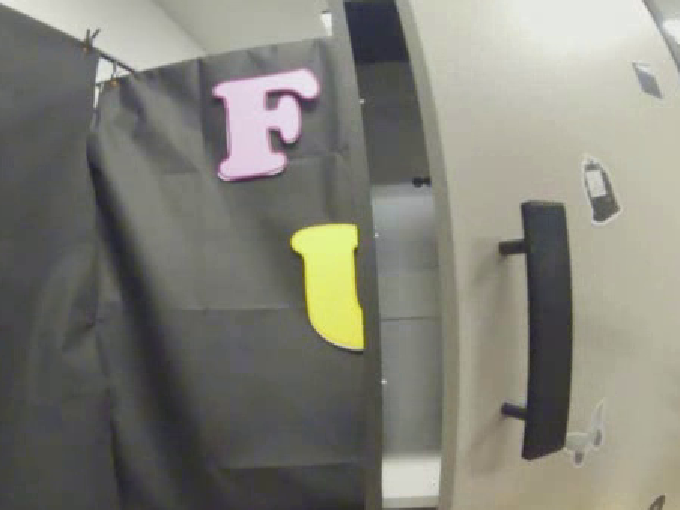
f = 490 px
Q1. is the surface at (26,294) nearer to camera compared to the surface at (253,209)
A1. yes

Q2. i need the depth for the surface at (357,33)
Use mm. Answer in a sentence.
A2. The photo places the surface at (357,33) at a depth of 624 mm.

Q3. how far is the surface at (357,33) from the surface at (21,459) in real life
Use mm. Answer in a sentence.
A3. Measured point to point, the surface at (21,459) and the surface at (357,33) are 1087 mm apart.

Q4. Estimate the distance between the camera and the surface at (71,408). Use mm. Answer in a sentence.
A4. The camera sees the surface at (71,408) at a depth of 908 mm.

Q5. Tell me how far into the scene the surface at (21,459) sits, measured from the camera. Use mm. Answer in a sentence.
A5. By my estimate, the surface at (21,459) is 750 mm from the camera.

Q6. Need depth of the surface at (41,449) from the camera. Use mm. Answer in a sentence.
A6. The estimated depth of the surface at (41,449) from the camera is 801 mm.

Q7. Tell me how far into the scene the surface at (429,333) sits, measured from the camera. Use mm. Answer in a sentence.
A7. In this image, the depth of the surface at (429,333) is roughly 730 mm.

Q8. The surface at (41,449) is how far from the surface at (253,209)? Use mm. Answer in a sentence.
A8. As the crow flies, the surface at (253,209) to the surface at (41,449) is 817 mm.

